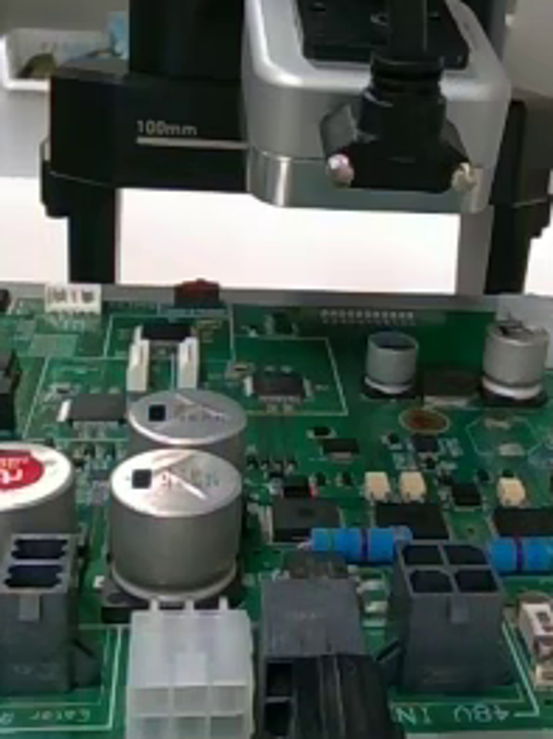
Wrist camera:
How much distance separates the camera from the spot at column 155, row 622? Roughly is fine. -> about 14 cm
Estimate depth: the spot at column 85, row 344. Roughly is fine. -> about 24 cm
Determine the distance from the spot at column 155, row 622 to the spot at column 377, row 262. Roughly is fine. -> about 59 cm
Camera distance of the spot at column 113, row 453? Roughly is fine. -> about 20 cm
